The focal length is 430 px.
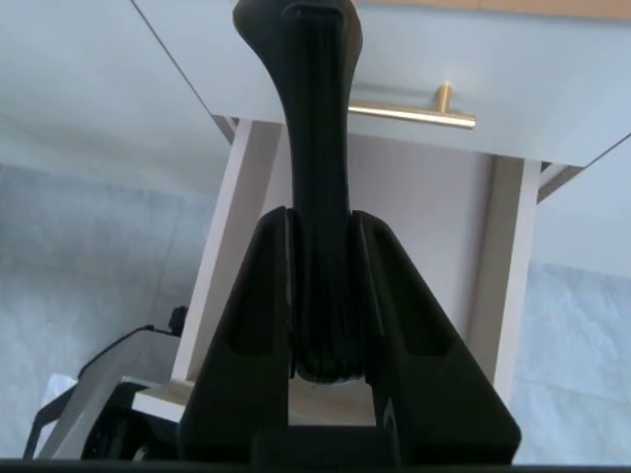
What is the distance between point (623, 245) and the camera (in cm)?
62.4

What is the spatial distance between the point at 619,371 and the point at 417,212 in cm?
62.5

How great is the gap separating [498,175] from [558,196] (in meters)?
0.129

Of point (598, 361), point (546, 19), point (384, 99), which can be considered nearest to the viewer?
point (546, 19)

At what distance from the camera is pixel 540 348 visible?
3.059 feet

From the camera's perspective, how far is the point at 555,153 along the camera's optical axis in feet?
1.290

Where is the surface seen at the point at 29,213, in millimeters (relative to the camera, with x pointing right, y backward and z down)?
(-812, -1162, -65)

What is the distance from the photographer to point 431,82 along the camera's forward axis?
1.055ft

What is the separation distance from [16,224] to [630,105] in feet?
4.474

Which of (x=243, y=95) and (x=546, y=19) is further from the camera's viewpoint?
(x=243, y=95)

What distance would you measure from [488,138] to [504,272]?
0.182 meters

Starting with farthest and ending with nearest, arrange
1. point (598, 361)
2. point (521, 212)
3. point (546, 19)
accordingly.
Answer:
point (598, 361) → point (521, 212) → point (546, 19)

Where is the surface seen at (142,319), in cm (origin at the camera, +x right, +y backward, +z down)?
(-44.4, -107.2, 21.5)

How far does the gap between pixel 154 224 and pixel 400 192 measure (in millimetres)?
726

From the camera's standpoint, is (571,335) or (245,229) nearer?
(245,229)

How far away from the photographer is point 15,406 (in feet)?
3.538

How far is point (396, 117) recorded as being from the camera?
0.378 meters

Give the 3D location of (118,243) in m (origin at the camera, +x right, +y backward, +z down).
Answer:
(-0.529, -1.120, 0.020)

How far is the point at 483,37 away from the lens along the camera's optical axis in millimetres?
266

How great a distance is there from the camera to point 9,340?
1107 mm

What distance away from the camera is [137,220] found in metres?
1.125

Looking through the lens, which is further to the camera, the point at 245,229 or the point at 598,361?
the point at 598,361

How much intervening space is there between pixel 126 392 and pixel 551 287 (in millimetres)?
896
